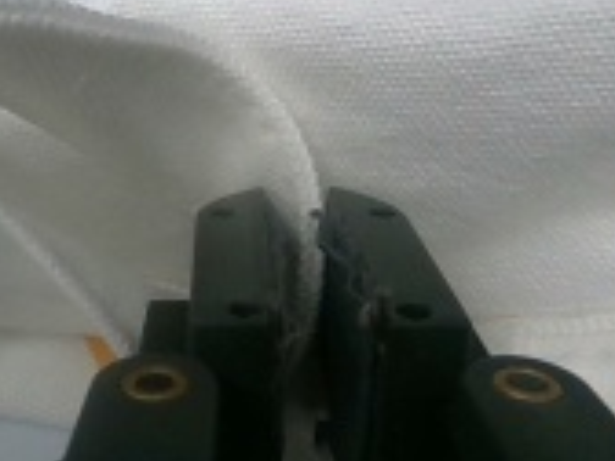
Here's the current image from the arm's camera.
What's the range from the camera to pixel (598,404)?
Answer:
2.7 in
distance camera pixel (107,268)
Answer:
3.9 in
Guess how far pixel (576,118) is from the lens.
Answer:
3.9 in
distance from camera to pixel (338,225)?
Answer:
3.5 in
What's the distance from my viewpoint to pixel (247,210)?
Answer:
3.5 in
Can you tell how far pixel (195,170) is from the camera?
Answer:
3.6 in
